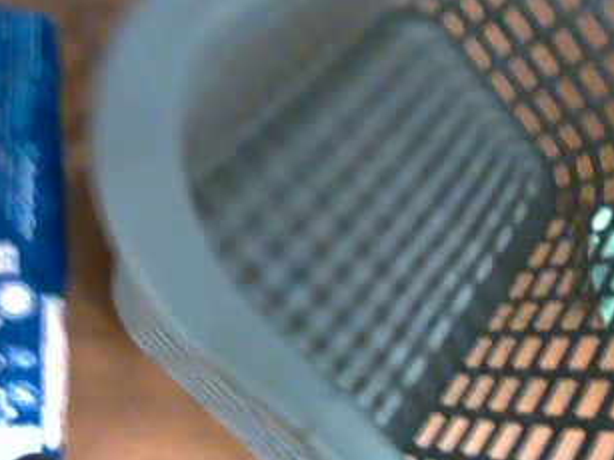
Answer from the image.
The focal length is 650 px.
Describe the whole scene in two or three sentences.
A grey plastic basket with a grid of holes fills most of the view, seen from above and looking empty inside. It rests on a brown surface, with a blue and white item partly visible at the left edge and something pale green at the right edge. The picture is rather blurry.
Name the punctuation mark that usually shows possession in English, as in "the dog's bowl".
The apostrophe
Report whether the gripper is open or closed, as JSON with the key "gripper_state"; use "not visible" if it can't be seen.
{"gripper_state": "not visible"}
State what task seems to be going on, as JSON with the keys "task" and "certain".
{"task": "possibly placing items into a basket", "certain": false}
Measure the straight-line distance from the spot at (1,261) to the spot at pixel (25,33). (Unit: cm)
12.4 cm
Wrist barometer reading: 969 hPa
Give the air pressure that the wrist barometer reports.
The wrist barometer reports 969 hPa.
